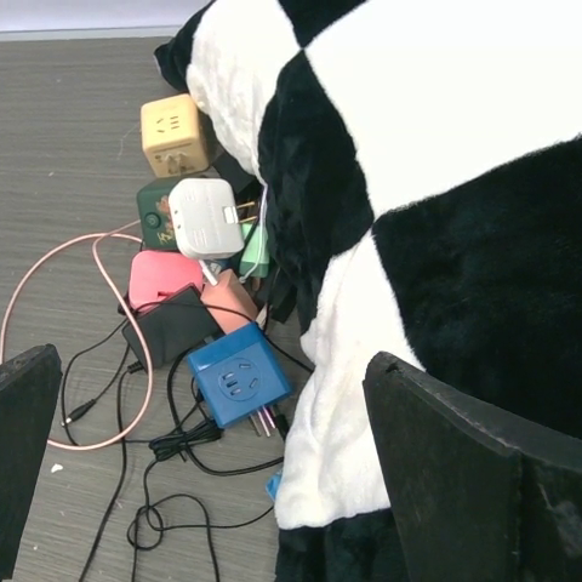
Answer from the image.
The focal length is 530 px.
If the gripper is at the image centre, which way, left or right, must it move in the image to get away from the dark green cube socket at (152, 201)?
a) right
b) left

a

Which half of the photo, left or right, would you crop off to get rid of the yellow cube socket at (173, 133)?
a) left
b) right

a

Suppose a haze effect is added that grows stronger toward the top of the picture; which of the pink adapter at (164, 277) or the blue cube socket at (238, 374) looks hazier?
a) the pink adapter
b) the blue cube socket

a

